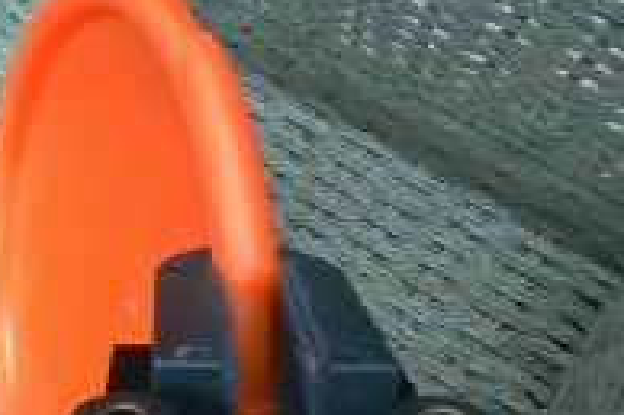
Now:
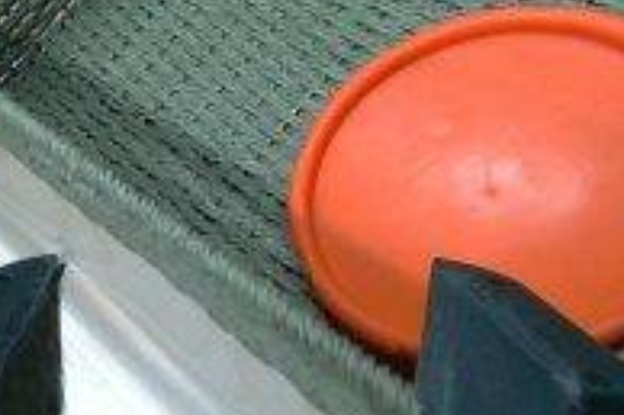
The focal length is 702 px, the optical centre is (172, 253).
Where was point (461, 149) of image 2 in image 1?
hidden
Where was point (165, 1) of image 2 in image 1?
out of view
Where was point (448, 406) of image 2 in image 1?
on the gripper
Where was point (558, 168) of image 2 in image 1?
out of view
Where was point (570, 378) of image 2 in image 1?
on the gripper
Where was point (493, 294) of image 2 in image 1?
on the gripper
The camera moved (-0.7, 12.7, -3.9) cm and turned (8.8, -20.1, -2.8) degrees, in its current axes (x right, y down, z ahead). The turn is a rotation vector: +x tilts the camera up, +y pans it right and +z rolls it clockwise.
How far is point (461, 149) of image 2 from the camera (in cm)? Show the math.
In image 1: hidden, so can't triangulate
Estimated depth: about 26.3 cm
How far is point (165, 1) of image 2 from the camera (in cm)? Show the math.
In image 1: out of view, so can't triangulate
Estimated depth: about 40.7 cm
